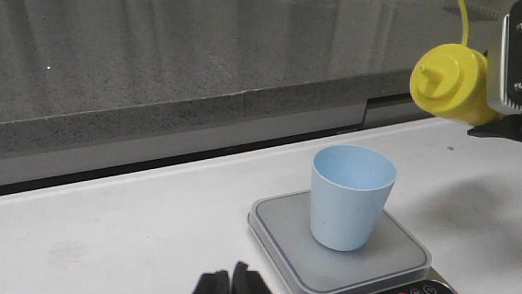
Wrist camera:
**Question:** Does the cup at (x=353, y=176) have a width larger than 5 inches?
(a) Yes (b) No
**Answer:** (b) No

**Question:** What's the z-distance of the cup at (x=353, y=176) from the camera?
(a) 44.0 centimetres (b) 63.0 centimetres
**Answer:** (a) 44.0 centimetres

